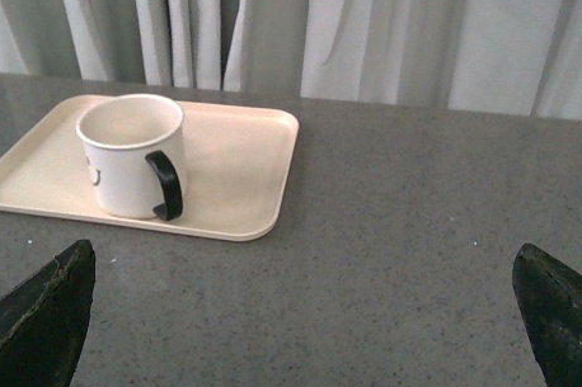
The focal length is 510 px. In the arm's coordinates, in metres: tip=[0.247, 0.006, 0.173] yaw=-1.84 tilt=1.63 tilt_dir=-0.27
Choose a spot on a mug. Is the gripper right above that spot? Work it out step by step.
Mug: at (131, 163)
Spot straight below the gripper: below the image
Error right in the image ≈ -0.123 m
Error up in the image ≈ 0.294 m
Image right, in the arm's axes = (cos(yaw), sin(yaw)) = (cos(-1.84), sin(-1.84)) = (-0.266, -0.964)
Image up, in the arm's axes = (-sin(yaw), cos(yaw)) = (0.964, -0.266)
Move = error right · image right + error up · image up = -0.123 · (-0.266, -0.964) + 0.294 · (0.964, -0.266) = (0.316, 0.040) m
Target = tip + move = (0.247, 0.006) + (0.316, 0.040) = (0.563, 0.046) m
Distance to move = √(0.316² + 0.040²) = 0.319 m
Lined up (within 0.02 m)? 0.319 ≥ 0.02, so no
